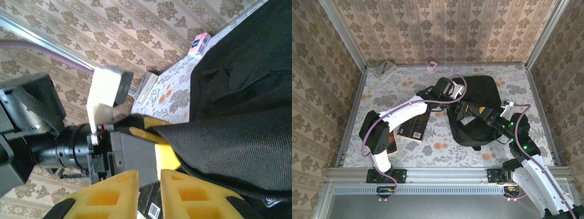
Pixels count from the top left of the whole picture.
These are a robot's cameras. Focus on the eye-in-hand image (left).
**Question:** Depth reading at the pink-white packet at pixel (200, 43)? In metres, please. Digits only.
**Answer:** 0.573

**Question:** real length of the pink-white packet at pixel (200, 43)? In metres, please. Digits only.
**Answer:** 0.080

